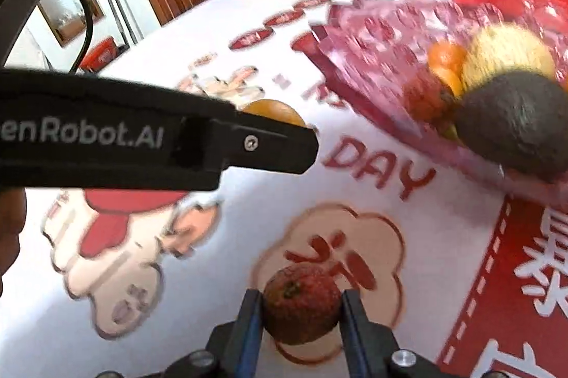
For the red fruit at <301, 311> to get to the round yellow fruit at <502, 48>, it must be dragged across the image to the right.
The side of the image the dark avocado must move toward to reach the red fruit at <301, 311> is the left.
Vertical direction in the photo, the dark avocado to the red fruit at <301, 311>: down.
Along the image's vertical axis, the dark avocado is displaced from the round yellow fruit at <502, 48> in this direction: down.
